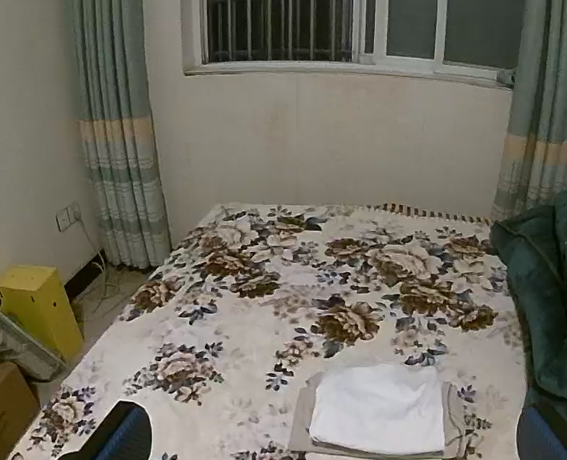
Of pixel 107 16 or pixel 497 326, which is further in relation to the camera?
pixel 107 16

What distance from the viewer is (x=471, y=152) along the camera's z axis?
176.0 cm

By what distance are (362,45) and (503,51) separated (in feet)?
2.055

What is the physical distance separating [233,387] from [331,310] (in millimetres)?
372

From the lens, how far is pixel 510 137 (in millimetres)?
1606

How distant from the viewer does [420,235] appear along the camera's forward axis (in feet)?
5.069

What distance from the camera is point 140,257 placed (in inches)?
92.95

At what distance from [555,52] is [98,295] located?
244.8 centimetres

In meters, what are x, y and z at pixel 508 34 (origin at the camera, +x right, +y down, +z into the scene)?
(0.930, -0.866, 1.587)

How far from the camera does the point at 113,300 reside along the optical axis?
2219mm

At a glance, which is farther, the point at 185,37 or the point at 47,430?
the point at 185,37

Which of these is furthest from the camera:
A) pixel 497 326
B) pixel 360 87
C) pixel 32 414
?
pixel 360 87

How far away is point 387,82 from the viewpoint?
5.812 feet

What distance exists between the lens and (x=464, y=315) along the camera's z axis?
1162 millimetres

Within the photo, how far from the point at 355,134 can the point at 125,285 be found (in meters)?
1.453

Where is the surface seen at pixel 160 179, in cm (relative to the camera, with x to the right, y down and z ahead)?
(-65.4, -27.4, 229.0)

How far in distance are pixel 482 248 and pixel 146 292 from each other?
1.159 m

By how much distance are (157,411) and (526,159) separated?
5.289 feet

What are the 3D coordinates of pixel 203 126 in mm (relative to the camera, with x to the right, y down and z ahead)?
(-398, -509, 2119)

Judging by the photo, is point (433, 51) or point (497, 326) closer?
point (497, 326)

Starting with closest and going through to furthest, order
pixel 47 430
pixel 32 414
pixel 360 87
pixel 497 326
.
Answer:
1. pixel 47 430
2. pixel 497 326
3. pixel 32 414
4. pixel 360 87

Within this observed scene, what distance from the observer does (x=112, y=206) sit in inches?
89.06

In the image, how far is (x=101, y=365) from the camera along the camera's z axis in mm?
1104
